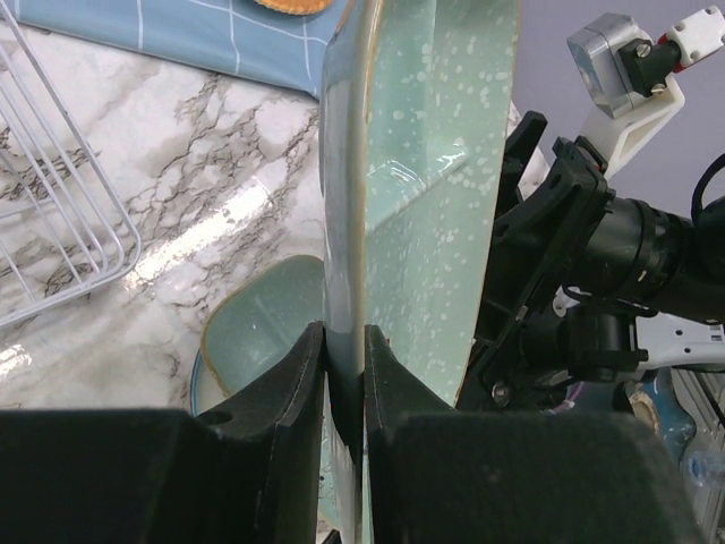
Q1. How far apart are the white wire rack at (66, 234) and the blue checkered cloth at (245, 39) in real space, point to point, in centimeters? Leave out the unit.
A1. 25.4

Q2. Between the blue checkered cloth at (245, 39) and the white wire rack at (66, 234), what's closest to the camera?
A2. white wire rack

